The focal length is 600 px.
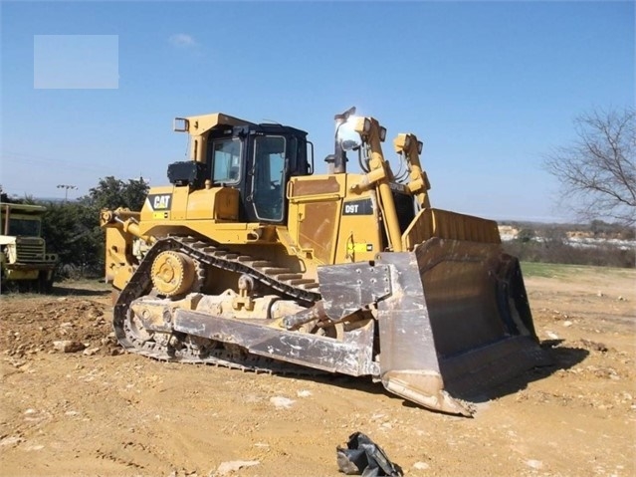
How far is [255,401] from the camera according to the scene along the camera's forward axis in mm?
5539

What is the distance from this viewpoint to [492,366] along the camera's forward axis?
634cm

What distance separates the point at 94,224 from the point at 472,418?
2022 centimetres

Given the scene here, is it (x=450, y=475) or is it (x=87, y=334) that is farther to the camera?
(x=87, y=334)

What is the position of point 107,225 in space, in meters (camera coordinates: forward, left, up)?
(9.35, 3.27, 0.20)

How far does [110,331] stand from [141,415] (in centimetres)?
417

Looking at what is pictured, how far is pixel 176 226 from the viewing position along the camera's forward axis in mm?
7957

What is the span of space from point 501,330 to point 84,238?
1747 centimetres

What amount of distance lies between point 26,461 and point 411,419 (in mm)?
2912

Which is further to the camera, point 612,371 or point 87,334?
point 87,334

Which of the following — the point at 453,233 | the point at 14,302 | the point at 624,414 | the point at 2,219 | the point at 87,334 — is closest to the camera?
the point at 624,414

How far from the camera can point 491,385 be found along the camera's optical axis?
5961 millimetres

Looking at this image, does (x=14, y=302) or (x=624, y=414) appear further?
(x=14, y=302)

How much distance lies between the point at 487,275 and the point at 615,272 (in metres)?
21.7

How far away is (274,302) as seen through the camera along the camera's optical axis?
6668mm

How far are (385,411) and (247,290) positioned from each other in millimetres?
2336

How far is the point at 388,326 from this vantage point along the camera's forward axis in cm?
538

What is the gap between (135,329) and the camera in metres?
8.01

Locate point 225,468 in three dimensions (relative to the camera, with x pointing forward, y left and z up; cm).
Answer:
(403, 62, -154)

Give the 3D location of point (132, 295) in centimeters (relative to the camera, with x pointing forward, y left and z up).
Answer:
(818, 252, -77)

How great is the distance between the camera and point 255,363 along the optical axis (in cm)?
674

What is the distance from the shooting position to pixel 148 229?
8289 mm

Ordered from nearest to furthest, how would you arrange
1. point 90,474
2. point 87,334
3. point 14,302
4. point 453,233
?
point 90,474
point 453,233
point 87,334
point 14,302
